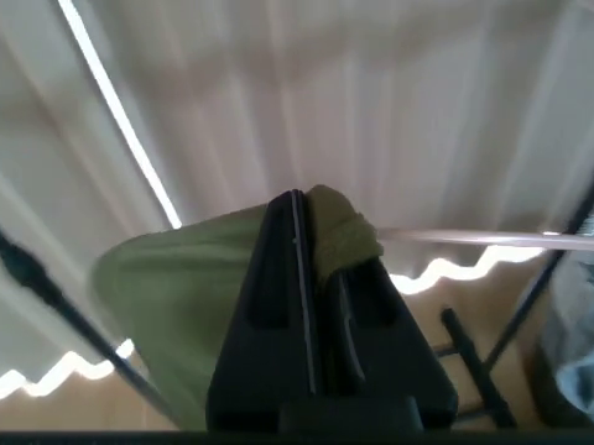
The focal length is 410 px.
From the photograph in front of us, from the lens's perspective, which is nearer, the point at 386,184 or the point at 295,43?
the point at 295,43

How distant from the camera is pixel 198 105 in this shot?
636mm

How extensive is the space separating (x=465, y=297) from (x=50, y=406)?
1.252 m

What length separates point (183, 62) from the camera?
578mm

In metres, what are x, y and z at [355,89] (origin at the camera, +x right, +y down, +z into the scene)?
(0.098, -0.224, 0.677)

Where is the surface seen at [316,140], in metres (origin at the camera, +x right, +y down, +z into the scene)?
(0.035, -0.153, 0.745)

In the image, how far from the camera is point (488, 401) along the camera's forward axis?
3.289 feet

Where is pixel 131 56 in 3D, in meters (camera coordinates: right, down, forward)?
(-0.230, -0.232, 0.543)

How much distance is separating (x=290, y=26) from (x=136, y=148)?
0.307 metres

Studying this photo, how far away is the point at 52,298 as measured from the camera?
0.448m

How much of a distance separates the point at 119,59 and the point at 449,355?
1.039 m

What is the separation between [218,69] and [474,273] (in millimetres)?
1003

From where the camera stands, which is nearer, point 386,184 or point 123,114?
point 123,114

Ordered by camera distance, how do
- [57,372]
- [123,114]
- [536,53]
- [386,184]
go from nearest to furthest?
1. [123,114]
2. [536,53]
3. [386,184]
4. [57,372]

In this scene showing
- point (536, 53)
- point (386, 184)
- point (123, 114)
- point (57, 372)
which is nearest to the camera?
point (123, 114)

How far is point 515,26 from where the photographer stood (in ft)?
2.204

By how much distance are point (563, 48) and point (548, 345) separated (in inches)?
23.39

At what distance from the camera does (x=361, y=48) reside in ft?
2.064

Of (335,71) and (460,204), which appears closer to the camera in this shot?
(335,71)

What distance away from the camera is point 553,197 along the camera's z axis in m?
1.073

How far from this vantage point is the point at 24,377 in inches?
44.27

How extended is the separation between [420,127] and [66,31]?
614 millimetres

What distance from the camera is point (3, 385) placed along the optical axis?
1.128 meters
